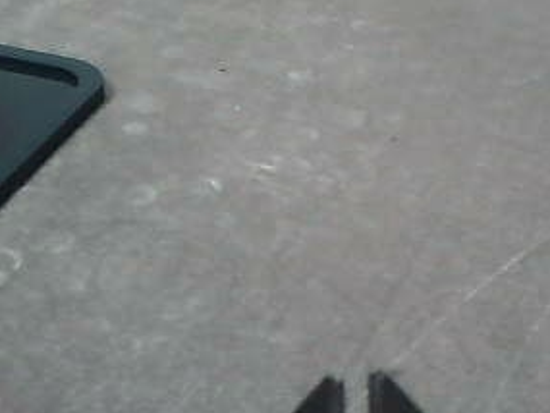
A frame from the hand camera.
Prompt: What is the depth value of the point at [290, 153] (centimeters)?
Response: 40.6 cm

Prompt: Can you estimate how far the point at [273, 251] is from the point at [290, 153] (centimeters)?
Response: 7.6 cm

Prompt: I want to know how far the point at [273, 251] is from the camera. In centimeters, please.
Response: 34.4 cm

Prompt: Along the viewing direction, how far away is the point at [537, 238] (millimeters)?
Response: 361 mm

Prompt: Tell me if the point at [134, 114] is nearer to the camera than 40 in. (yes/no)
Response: Yes

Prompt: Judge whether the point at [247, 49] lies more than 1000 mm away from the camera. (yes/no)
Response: No

